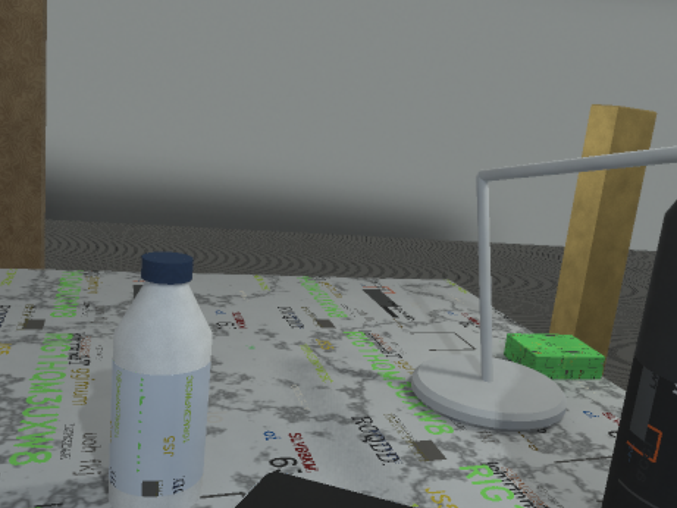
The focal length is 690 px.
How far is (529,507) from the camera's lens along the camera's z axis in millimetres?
484

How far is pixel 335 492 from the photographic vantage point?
470mm

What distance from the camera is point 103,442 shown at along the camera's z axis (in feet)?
1.735

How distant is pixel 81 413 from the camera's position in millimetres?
572

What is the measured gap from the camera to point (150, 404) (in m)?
0.425

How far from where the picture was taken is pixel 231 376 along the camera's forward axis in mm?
669

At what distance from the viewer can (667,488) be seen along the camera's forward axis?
32.7 cm

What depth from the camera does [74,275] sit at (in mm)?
949

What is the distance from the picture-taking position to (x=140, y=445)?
1.415ft
